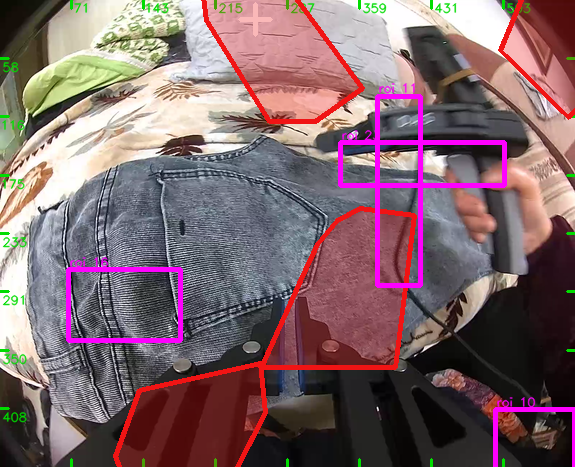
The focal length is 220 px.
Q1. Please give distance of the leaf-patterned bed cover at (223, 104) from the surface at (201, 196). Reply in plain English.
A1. The distance is about 27.9 centimeters.

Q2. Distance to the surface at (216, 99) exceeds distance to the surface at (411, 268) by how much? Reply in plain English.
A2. Roughly 13.7 centimeters.

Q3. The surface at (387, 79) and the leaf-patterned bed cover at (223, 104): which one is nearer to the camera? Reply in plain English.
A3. The leaf-patterned bed cover at (223, 104) is closer to the camera.

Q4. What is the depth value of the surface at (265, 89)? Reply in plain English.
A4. Roughly 39.9 centimeters from the viewpoint.

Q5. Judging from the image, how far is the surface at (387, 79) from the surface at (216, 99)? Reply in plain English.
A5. Approximately 50.6 centimeters.

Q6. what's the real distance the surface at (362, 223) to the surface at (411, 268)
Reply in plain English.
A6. It's about 7.0 centimeters.

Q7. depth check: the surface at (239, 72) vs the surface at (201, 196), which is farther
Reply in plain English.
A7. That would be the surface at (239, 72).

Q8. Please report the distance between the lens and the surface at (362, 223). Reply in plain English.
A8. The surface at (362, 223) sits about 20.2 centimeters away.

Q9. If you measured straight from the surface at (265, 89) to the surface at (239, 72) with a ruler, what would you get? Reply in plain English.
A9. About 7.6 centimeters.

